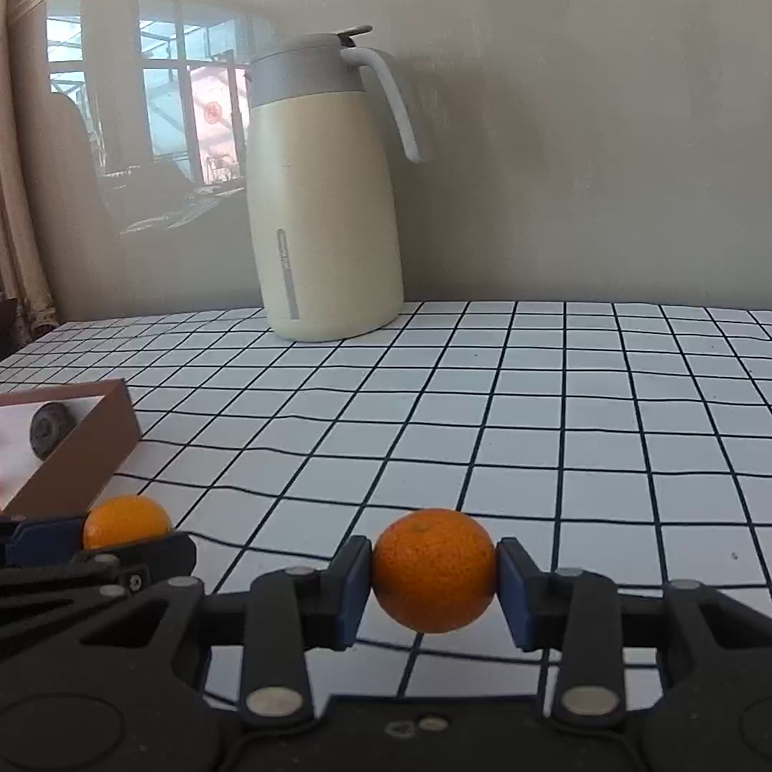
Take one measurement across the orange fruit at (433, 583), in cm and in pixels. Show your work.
True span ≈ 3.2 cm
Endpoints: (433, 508), (433, 633)
Apparent span = 633 − 508 = 125 px
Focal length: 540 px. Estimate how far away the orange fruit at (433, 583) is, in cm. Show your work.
Depth = focal length × true span ÷ apparent span = 540 × 3.2 ÷ 125 = 13.8 cm
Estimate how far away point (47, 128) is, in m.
0.553
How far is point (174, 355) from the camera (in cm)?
48.2
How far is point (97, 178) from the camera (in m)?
0.580
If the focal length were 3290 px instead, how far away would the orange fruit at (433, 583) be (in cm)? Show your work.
Depth = focal length × true span ÷ apparent span = 3290 × 3.2 ÷ 125 = 84.2 cm
